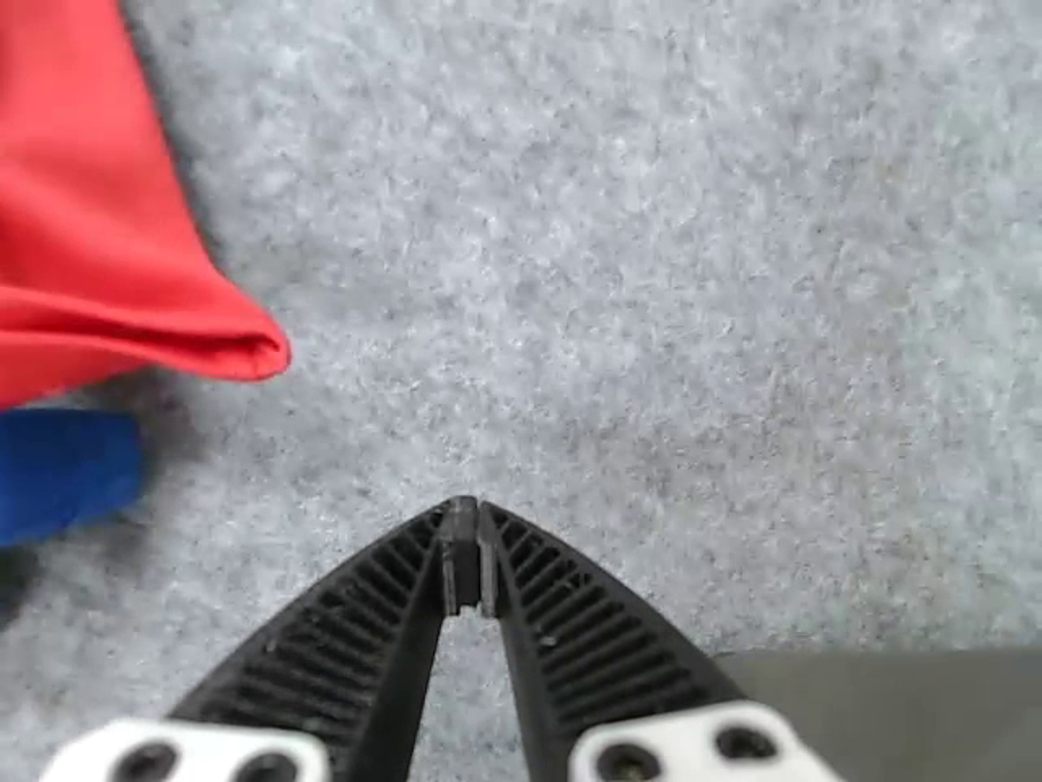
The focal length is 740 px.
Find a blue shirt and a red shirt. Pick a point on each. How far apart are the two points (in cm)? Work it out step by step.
Blue shirt: at (57, 474), depth ≈ 12.3 cm
Red shirt: at (98, 245), depth ≈ 13.9 cm
Gap in the image plane ≈ 4.1 cm
Depth gap = 13.9 - 12.3 = 1.6 cm
Total distance = √(gap in the image plane² + depth gap²) = √(4.1² + 1.6²) = 4.4 cm
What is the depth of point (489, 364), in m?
0.156
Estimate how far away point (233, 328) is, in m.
0.110
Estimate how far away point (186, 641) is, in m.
0.151
